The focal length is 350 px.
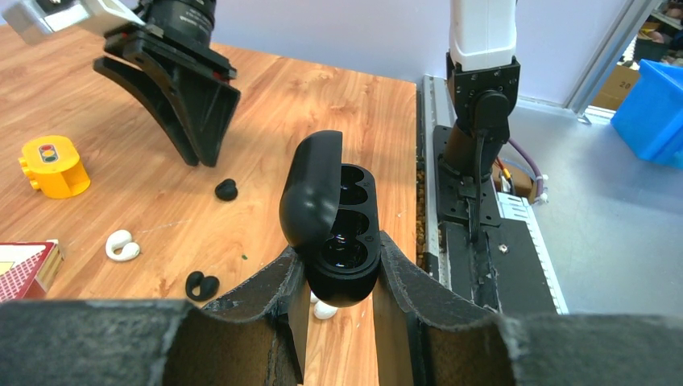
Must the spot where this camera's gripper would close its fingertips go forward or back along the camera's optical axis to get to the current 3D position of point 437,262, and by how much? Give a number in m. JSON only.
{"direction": "forward", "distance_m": 0.186}

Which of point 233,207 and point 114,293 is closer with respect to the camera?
point 114,293

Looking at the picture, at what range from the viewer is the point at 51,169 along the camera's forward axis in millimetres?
307

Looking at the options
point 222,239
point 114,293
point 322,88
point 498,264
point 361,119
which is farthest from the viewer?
point 322,88

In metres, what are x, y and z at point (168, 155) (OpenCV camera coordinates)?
(-0.203, -0.046, 0.393)

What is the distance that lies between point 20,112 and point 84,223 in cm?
22.5

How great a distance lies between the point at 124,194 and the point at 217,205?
0.296ft

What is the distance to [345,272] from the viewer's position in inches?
4.02

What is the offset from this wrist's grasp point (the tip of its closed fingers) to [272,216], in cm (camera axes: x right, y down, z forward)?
(-7.4, 0.3, 19.8)

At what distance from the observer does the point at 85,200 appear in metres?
0.327

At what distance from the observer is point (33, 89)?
1.474ft

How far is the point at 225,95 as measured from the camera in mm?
330

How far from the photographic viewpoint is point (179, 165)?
383 mm

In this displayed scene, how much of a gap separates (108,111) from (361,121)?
334mm

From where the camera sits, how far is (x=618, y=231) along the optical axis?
0.410 metres

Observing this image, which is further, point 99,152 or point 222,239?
point 99,152

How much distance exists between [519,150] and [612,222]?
0.146m

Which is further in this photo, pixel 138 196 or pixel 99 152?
pixel 99 152

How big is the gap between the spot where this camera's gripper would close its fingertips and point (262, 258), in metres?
0.180

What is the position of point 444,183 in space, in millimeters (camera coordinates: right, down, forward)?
(116, -15, 416)

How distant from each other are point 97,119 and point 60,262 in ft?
0.735

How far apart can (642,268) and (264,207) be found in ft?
1.333

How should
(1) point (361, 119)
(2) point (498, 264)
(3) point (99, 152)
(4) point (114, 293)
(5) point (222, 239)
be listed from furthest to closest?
(1) point (361, 119)
(3) point (99, 152)
(2) point (498, 264)
(5) point (222, 239)
(4) point (114, 293)

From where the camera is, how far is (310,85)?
580 mm

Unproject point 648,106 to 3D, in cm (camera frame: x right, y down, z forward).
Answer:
(48.0, -14.3, 54.9)

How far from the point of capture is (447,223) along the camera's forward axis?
14.89 inches

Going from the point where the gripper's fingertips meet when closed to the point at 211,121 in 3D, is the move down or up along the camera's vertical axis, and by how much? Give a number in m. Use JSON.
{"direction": "up", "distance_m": 0.087}
